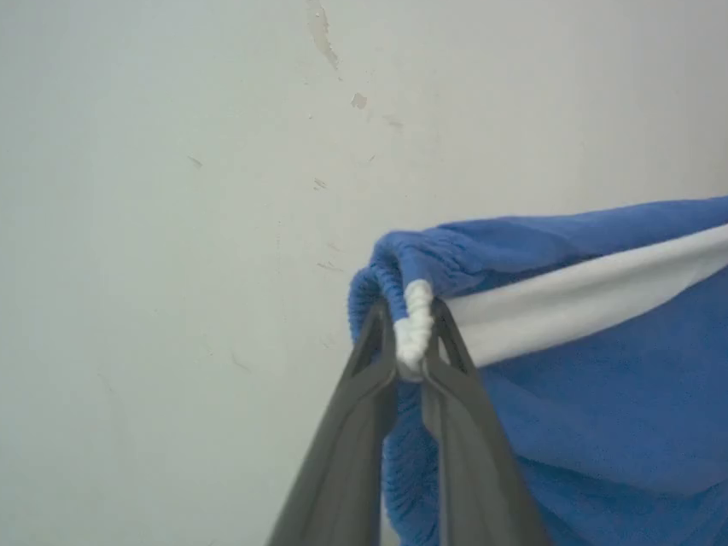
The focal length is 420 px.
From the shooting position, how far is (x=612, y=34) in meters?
0.539

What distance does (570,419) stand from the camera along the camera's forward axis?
0.128m

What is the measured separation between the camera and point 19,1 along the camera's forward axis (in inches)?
15.93

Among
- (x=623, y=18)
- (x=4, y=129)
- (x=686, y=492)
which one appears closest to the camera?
(x=686, y=492)

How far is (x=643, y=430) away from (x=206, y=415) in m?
0.468

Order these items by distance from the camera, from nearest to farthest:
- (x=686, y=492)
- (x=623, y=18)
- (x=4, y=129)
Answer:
1. (x=686, y=492)
2. (x=4, y=129)
3. (x=623, y=18)

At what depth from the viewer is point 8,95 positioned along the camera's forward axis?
1.354 ft

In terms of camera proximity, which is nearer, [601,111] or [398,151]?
[398,151]

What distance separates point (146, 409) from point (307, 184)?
300 mm

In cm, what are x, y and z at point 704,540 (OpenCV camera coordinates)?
(16.1, 12.8, 17.1)

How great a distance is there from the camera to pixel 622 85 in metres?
0.559

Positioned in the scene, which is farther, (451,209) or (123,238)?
(451,209)

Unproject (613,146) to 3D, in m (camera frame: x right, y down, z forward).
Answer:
(0.365, -0.188, 0.571)

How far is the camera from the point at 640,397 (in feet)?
0.458

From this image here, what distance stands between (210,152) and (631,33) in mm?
582

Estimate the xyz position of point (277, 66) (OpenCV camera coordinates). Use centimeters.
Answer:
(-9.1, -22.0, 46.3)

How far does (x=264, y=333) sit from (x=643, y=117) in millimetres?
617

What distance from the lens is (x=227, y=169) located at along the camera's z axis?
467mm

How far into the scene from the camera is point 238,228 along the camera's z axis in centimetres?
47.8

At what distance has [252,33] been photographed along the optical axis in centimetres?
45.3

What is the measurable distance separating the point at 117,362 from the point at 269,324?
0.503ft

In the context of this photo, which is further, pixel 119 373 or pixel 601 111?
pixel 601 111

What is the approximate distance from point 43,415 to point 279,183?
0.332 m
